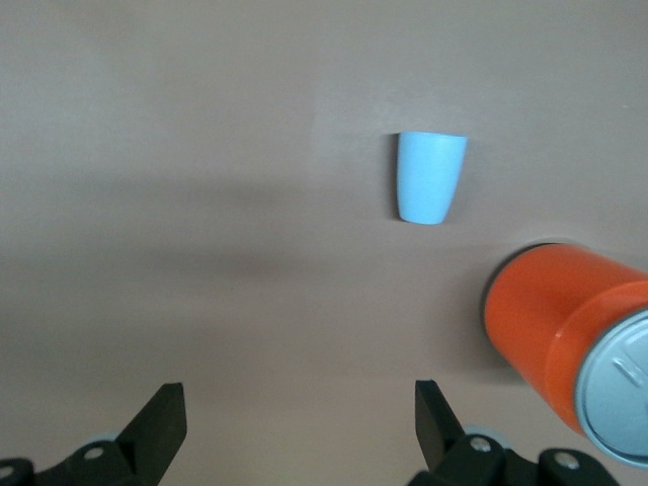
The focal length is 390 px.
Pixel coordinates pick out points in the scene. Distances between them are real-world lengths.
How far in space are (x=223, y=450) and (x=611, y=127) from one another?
714 mm

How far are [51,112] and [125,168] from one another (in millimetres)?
114

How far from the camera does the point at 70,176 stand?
1.699ft

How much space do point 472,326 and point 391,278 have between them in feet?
0.451

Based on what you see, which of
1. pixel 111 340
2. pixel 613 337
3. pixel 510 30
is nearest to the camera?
pixel 613 337

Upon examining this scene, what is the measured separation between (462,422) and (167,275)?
487mm

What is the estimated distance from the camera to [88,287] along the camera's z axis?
1.811ft

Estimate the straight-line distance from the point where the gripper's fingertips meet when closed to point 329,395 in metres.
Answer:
0.452

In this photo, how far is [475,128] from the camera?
1.632 ft

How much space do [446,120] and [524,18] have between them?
147mm

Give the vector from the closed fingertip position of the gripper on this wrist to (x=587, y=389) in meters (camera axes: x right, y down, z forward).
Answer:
(0.247, 0.071, 0.186)

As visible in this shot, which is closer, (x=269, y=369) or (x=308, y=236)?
(x=308, y=236)

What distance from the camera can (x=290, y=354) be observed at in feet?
1.871

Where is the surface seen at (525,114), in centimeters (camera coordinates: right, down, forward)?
(25.3, -16.4, 49.2)

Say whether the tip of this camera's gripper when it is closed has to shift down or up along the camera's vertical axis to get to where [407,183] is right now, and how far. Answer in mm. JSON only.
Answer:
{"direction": "up", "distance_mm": 132}

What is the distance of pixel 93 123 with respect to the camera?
1.647 ft

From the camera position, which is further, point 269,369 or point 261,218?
point 269,369

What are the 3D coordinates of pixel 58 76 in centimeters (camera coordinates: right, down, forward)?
(-33.9, -21.3, 49.0)

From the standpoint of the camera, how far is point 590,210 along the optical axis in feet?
1.697

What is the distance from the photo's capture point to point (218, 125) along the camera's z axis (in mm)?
500

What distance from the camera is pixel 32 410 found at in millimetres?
598

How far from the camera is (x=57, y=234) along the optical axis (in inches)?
21.09

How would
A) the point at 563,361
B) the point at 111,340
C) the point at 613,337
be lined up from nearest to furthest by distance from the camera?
the point at 613,337, the point at 563,361, the point at 111,340

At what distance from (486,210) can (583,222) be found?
133 mm

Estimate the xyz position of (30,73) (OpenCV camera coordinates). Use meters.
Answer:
(-0.373, -0.216, 0.490)

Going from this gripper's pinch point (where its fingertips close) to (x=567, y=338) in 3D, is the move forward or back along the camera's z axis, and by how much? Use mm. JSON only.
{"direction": "forward", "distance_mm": 206}
